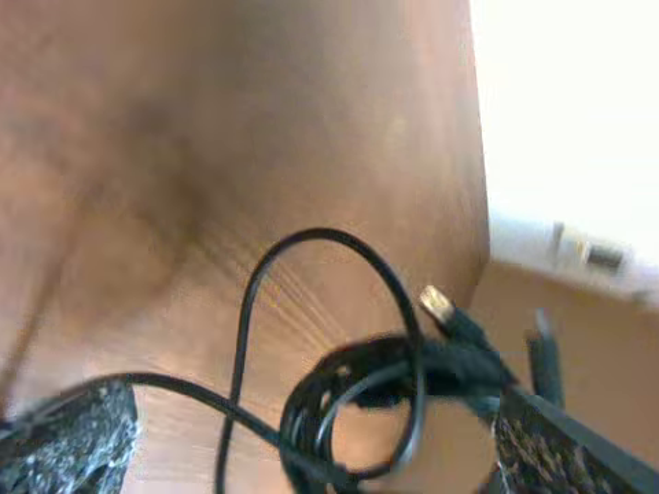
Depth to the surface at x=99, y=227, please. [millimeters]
208
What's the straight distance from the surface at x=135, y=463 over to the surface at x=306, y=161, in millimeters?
230
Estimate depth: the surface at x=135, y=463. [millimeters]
272
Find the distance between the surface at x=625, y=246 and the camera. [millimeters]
794
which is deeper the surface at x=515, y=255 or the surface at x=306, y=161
surface at x=515, y=255
